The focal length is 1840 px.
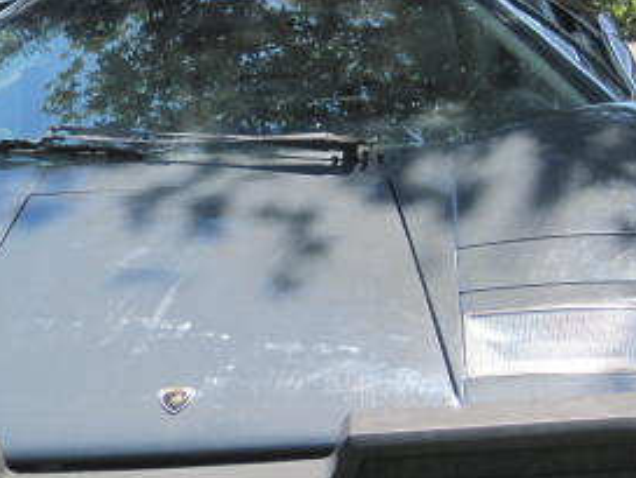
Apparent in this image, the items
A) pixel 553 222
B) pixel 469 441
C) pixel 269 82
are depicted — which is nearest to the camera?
pixel 469 441

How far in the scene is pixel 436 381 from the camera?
10.4 ft

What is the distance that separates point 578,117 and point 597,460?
116 centimetres

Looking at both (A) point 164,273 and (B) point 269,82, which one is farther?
(B) point 269,82

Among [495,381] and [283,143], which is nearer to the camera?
[495,381]

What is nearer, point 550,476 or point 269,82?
point 550,476

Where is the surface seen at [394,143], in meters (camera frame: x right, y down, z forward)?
(0.17, -0.21, 3.99)

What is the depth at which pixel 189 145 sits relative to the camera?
13.3 feet

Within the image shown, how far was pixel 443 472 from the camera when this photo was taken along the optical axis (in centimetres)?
301

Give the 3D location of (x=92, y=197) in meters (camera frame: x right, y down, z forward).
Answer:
(-0.47, -0.09, 3.80)

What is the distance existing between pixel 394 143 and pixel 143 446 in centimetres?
116

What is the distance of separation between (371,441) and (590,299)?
0.56 metres

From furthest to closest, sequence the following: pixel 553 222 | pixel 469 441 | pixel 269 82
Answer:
pixel 269 82 > pixel 553 222 > pixel 469 441

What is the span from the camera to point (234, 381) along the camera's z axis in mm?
3203

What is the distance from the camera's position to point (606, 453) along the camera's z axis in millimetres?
3023

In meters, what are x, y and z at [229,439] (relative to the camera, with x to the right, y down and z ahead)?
(-0.15, 0.34, 3.08)

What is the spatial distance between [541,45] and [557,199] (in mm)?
845

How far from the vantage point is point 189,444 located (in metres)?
3.09

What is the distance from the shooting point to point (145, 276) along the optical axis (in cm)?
350

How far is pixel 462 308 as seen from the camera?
3336 millimetres

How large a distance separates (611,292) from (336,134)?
3.08ft

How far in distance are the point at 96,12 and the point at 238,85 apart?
1.75 feet

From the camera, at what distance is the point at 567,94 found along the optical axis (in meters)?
4.21
